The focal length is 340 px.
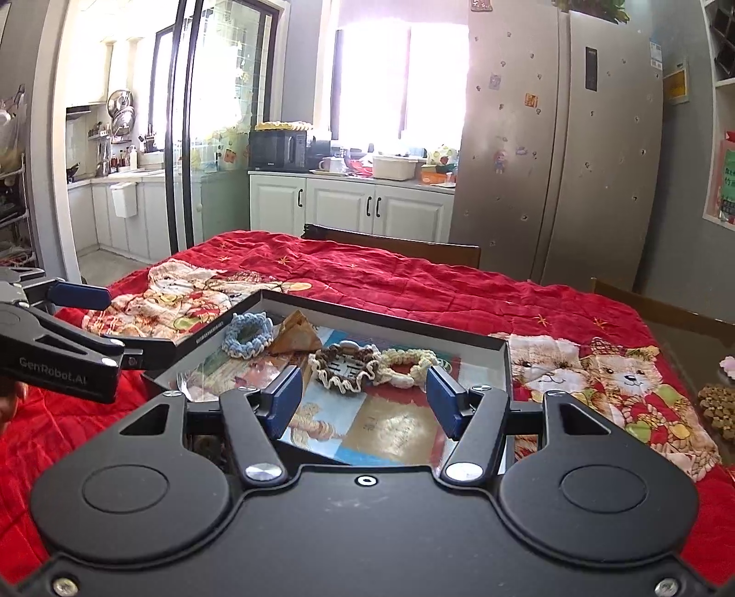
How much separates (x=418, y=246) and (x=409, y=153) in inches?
57.17

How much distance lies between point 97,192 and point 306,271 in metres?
3.491

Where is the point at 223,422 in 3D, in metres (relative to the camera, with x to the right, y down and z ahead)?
(-0.035, 0.033, 0.075)

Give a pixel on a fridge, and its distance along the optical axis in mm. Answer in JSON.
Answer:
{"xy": [556, 152], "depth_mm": 1155}

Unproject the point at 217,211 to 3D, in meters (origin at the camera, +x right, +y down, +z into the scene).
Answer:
(-0.979, -0.518, 2.090)

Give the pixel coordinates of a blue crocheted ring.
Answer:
(247, 334)

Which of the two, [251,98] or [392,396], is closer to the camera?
[392,396]

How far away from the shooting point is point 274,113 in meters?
2.248

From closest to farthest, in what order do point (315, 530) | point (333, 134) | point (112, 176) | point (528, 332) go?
1. point (315, 530)
2. point (528, 332)
3. point (333, 134)
4. point (112, 176)

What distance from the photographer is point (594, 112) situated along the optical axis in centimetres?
102.3

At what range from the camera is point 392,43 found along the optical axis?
1.916 metres

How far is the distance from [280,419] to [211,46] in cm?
244.3

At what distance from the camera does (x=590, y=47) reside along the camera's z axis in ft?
2.983

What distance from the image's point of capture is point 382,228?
6.305 ft

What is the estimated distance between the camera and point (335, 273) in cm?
59.7

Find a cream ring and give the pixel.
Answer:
[409, 365]

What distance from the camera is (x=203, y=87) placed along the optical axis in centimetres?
169.2

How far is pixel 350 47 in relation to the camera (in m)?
2.026

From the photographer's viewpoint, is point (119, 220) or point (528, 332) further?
point (119, 220)

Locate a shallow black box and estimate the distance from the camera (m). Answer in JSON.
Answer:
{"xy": [499, 363], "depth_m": 0.356}

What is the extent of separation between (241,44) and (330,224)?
4.949 feet

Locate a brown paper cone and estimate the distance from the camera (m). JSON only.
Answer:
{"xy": [296, 340], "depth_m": 0.361}
